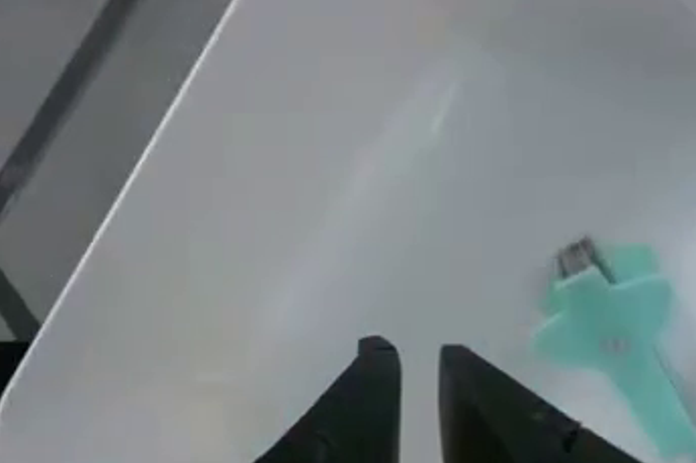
hand lateral shift for the teal staple remover at (620, 336) (centimeters; positive means right) ... 6.9
the teal staple remover at (620, 336) approach depth from fingertips (centimeters) ... 8.3
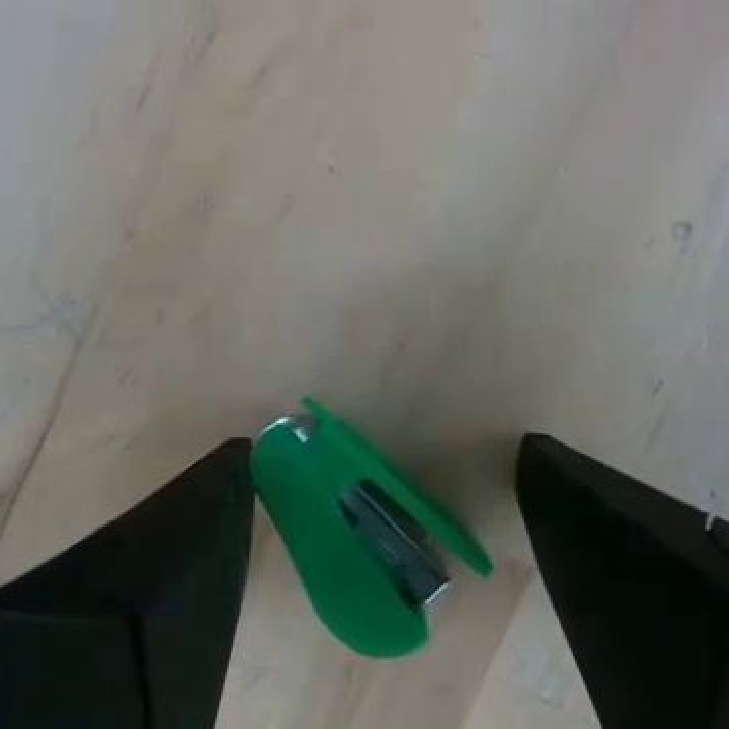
hand lateral shift for the small green stapler remover at (361, 531) (centimeters; use signs: + is right) ... -0.8
